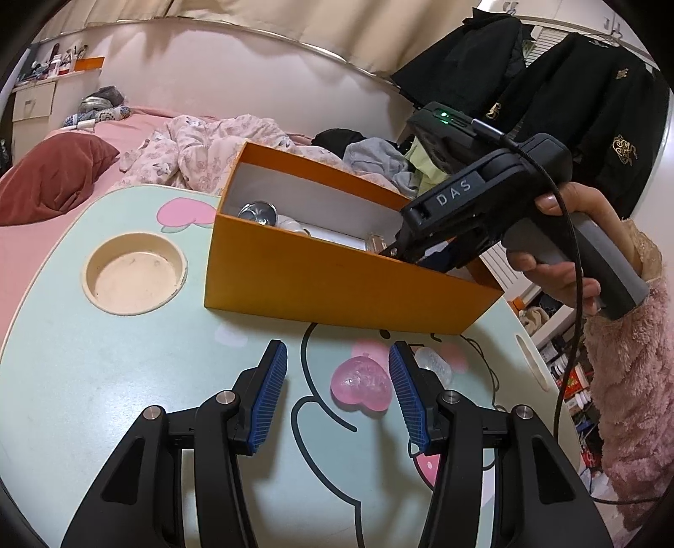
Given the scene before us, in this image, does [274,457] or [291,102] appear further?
[291,102]

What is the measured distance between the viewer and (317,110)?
118.3 centimetres

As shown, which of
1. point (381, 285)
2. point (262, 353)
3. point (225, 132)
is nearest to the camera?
point (262, 353)

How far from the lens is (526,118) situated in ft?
1.824

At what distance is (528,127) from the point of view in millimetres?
546

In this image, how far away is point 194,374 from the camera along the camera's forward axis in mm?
115

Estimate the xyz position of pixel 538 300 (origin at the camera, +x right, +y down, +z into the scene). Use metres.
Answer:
(0.696, 0.062, 0.699)

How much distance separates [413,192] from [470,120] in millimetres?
1095

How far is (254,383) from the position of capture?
0.085 m

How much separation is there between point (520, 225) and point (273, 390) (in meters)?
0.172

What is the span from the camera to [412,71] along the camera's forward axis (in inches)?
37.13

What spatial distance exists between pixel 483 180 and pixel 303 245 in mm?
105

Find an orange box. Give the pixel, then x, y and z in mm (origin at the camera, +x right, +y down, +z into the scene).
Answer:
[337,287], at (1, 3, 160)

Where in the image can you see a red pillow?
(51, 177)

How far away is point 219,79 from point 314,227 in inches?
50.71

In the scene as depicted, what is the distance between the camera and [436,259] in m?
0.214

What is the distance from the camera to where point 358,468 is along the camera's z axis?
11.2cm

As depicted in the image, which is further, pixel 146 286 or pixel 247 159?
pixel 247 159

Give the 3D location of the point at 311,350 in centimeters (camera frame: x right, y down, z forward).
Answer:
(-1.6, 4.3, 16.0)

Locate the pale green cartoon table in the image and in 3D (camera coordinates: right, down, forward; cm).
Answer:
(127, 380), at (-10.5, 4.8, 9.1)
